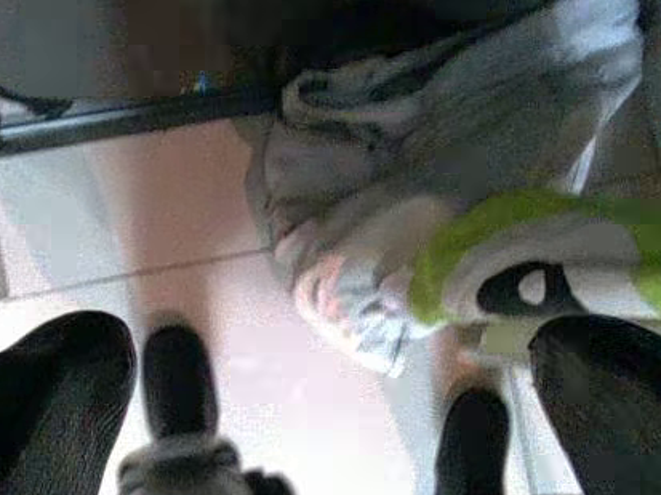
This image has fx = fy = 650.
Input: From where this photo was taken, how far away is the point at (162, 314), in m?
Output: Looking through the camera, the point at (162, 314) is about 0.608 metres away.
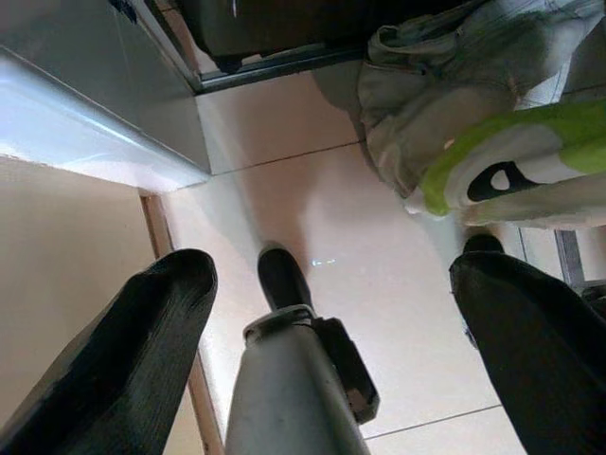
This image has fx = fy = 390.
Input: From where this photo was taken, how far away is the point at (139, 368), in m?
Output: Looking through the camera, the point at (139, 368) is about 0.061 metres away.
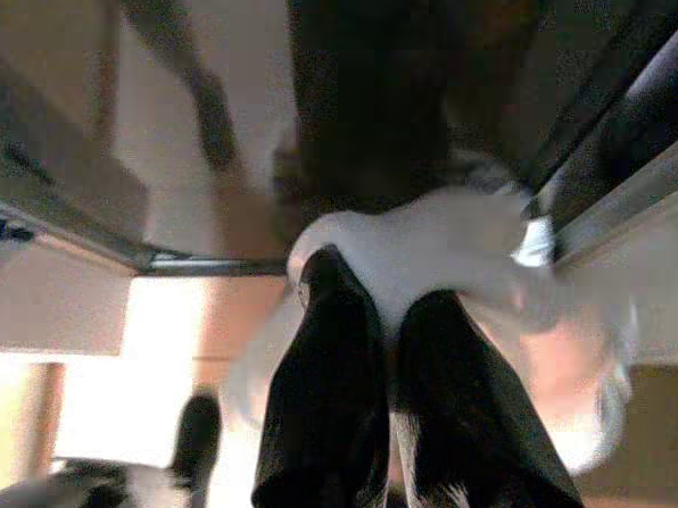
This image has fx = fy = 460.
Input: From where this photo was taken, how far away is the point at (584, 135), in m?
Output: Looking through the camera, the point at (584, 135) is about 0.374 metres away.
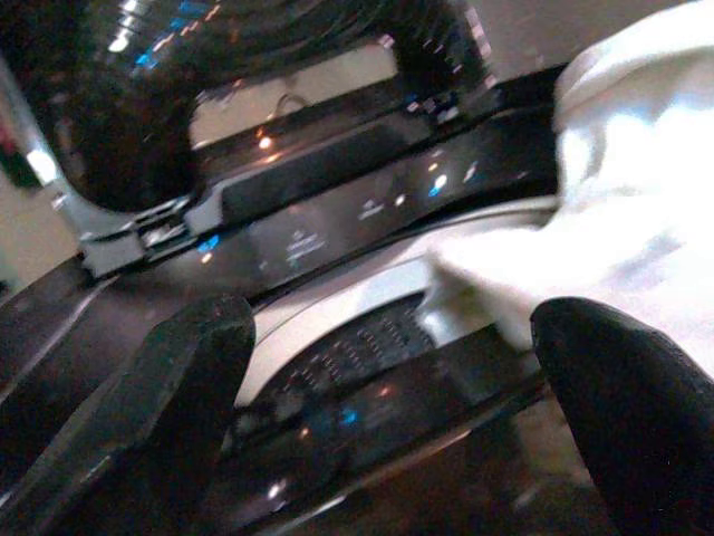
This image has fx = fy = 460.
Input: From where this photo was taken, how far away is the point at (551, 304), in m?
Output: Looking through the camera, the point at (551, 304) is about 0.098 metres away.
